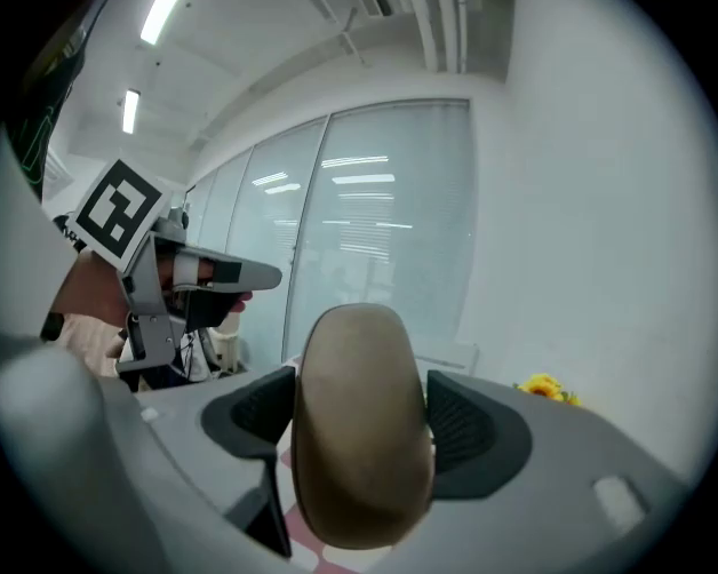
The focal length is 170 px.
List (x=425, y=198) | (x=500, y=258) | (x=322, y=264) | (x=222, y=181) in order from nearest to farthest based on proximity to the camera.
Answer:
(x=500, y=258)
(x=425, y=198)
(x=322, y=264)
(x=222, y=181)

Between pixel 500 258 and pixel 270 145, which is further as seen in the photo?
pixel 270 145

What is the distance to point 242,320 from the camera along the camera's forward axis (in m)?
1.49

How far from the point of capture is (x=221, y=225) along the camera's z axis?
1.72 metres

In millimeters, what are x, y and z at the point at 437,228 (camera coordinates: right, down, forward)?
(400, -302, 811)

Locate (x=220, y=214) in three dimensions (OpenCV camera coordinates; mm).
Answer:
(-1763, -920, 1746)

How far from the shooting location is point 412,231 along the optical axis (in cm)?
86.3

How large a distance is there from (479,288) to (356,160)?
1074mm

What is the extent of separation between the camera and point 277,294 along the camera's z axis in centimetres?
126.3

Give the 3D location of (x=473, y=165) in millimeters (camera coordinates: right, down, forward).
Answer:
(619, -658, 710)

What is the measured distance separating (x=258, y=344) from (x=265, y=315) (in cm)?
31.4

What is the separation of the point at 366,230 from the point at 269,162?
1.37 metres

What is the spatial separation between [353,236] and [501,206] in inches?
32.04

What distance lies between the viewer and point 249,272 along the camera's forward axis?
0.14m

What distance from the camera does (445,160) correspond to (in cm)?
77.6

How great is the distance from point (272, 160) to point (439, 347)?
2052 mm

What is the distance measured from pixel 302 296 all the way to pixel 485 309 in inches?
42.87

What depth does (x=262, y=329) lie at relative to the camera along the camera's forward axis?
135.4 cm

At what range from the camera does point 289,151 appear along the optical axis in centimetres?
126.8

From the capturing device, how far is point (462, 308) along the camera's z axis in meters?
0.75

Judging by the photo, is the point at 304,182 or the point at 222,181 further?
the point at 222,181

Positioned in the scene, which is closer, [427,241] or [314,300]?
[427,241]

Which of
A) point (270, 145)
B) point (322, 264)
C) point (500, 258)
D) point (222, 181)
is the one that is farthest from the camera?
point (222, 181)
